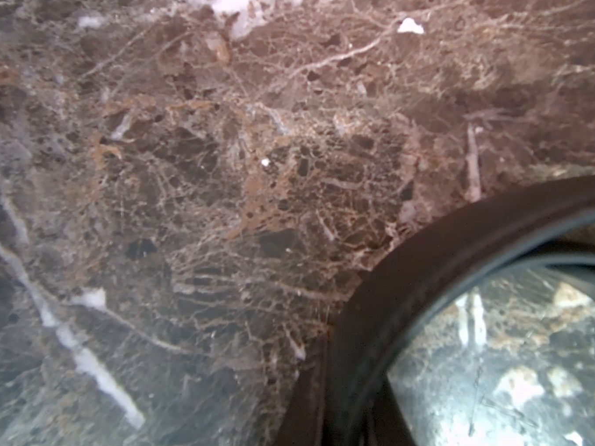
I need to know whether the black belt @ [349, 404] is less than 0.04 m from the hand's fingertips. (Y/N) Y
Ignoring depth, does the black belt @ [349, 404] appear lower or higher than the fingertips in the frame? lower
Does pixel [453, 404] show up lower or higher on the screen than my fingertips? lower
